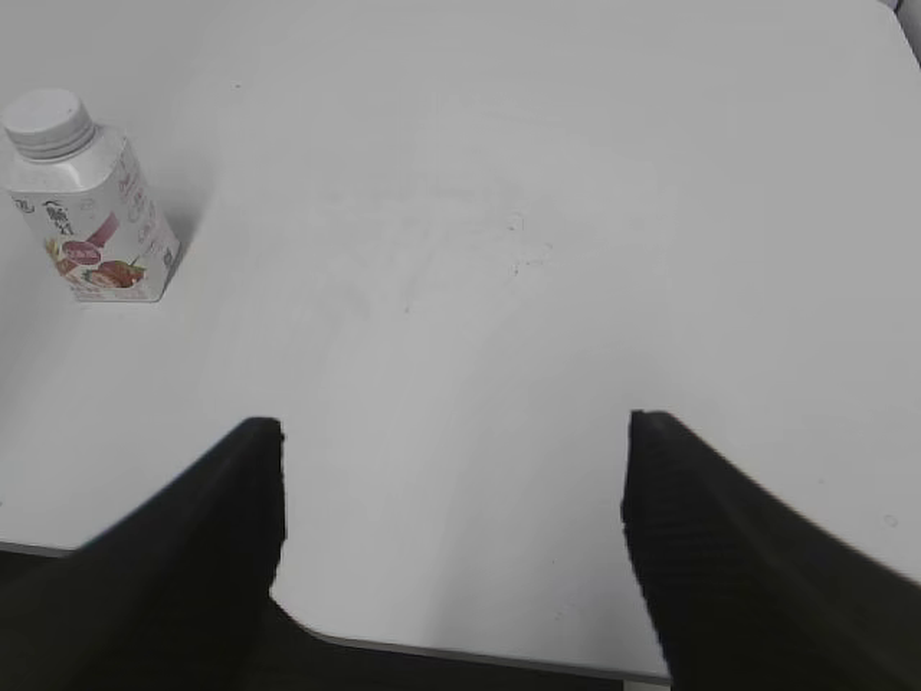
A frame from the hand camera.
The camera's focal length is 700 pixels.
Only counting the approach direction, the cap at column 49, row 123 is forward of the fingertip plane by 272 mm.
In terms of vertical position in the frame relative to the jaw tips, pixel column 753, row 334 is further up.
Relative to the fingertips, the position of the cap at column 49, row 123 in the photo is higher.
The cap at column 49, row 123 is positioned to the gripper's left.
